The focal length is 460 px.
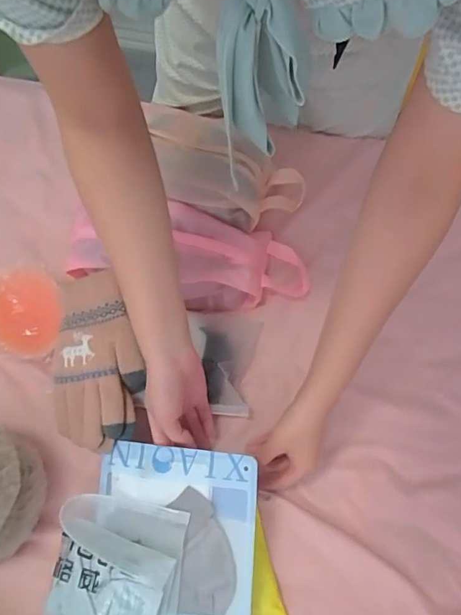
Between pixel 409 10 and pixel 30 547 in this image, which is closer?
pixel 409 10

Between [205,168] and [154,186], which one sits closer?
[154,186]

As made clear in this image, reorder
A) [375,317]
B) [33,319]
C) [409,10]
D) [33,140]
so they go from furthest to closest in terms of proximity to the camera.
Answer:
[33,140] → [33,319] → [375,317] → [409,10]

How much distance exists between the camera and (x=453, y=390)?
55.2cm

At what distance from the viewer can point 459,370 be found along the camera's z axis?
563 millimetres

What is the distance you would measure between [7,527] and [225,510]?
22.0cm

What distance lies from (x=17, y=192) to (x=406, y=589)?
0.713 meters

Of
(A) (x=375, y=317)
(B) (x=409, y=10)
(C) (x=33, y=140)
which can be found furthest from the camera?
(C) (x=33, y=140)

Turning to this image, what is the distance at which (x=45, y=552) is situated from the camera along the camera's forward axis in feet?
1.587

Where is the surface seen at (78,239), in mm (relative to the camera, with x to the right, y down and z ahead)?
(-185, -81, 580)

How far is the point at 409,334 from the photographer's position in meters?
0.576

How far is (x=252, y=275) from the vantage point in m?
0.579

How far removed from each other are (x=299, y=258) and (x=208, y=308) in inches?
5.42

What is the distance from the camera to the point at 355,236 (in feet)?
1.364

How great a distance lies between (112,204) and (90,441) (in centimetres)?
25.5

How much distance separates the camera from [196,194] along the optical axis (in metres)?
0.591

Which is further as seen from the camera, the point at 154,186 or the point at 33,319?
the point at 33,319

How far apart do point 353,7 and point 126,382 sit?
388 millimetres

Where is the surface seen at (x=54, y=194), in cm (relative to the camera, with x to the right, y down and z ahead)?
(-25.0, -15.8, 68.5)

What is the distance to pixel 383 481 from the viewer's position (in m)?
0.514

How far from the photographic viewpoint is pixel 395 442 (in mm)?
531

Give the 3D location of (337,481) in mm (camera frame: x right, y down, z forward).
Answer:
(125, 202, 515)

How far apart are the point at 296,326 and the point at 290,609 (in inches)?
12.86
